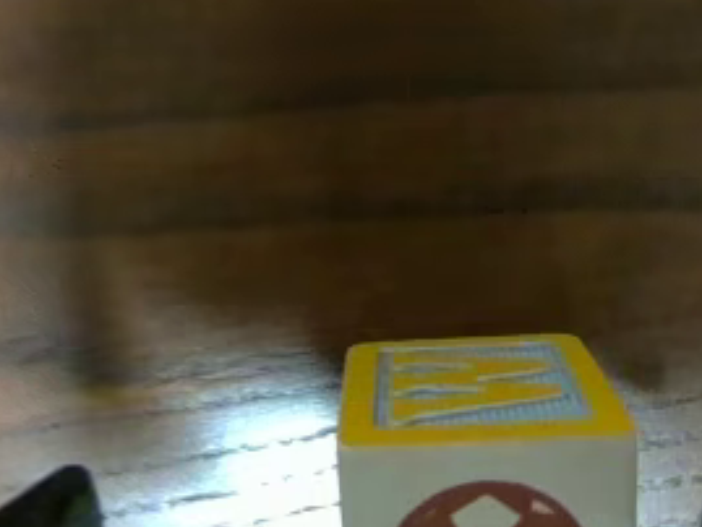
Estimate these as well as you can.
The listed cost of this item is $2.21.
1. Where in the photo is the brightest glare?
The brightest glare is a white reflection on the surface in the lower part of the photo, to the left of the cube.
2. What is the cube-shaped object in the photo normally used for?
It looks like a toy block, normally used by children for stacking, play and learning letters.
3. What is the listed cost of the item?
$2.21
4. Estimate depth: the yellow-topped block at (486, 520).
8.3 cm
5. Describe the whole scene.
A pale cube with a yellow-bordered top sits on a brown wood-grain surface, cut off by the bottom edge of the photo. Its top has a raised yellow letter-like design, and its front shows part of a reddish-brown round picture. A dark tip, probably part of the gripper, pokes in at the lower left.
